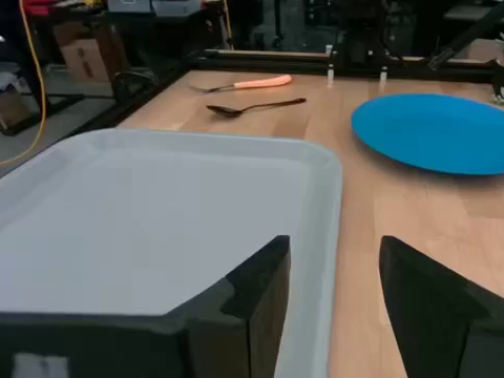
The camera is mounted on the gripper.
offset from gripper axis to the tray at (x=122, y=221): 7.6 in to the left; 3.5 in down
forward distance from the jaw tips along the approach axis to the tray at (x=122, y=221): 8.4 in
